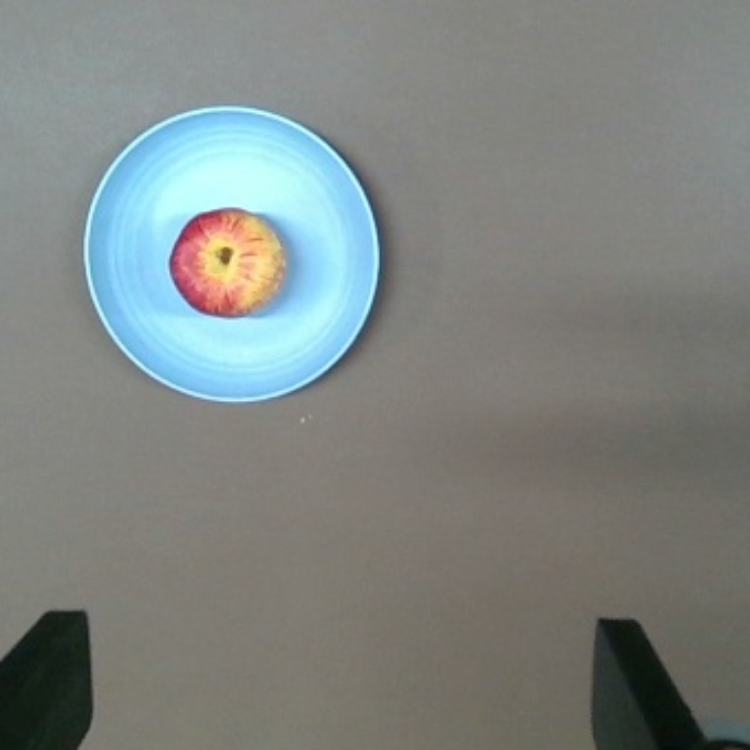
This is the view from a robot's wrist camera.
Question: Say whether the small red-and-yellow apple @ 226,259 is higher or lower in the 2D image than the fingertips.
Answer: higher

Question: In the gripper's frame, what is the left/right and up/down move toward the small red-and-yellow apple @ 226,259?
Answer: 0.098 meters left, then 0.083 meters up

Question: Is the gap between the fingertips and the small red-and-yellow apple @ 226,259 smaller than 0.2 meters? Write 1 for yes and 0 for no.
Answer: 0

